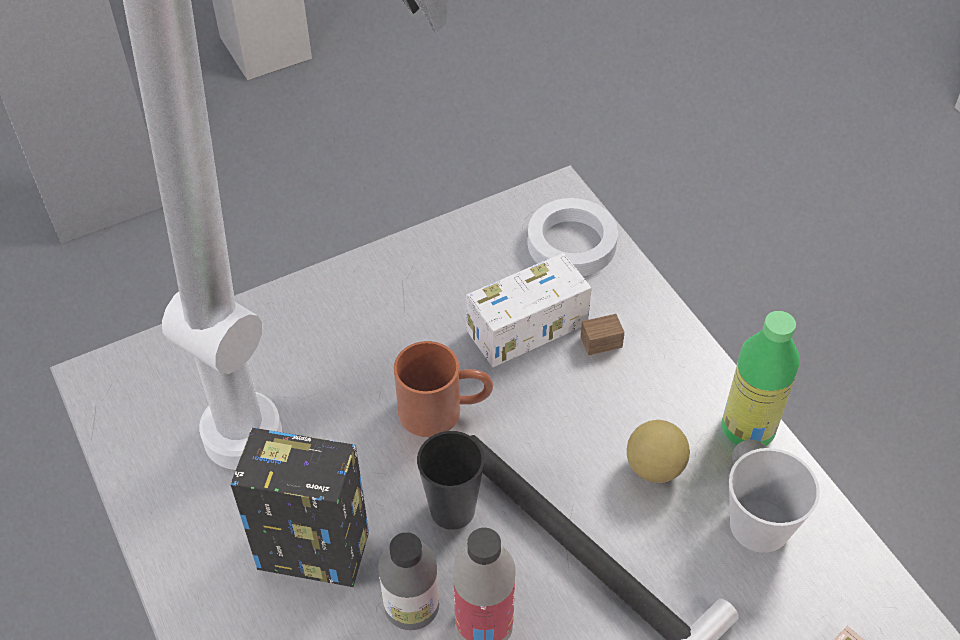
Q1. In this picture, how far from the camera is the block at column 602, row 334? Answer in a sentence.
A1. The scene depth at the block at column 602, row 334 is 1.39 metres.

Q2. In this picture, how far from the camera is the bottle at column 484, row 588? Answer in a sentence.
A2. The scene depth at the bottle at column 484, row 588 is 1.09 metres.

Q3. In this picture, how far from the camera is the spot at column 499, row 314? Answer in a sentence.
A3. The scene depth at the spot at column 499, row 314 is 1.36 metres.

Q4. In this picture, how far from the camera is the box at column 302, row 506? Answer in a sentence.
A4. The scene depth at the box at column 302, row 506 is 1.12 metres.

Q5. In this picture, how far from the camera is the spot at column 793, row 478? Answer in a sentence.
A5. The scene depth at the spot at column 793, row 478 is 1.25 metres.

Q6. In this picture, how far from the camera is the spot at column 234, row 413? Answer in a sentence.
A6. The scene depth at the spot at column 234, row 413 is 1.26 metres.

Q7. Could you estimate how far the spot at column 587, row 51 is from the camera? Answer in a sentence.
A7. The spot at column 587, row 51 lies at roughly 2.99 metres from the camera.

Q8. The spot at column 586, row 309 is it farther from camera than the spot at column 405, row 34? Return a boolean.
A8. false

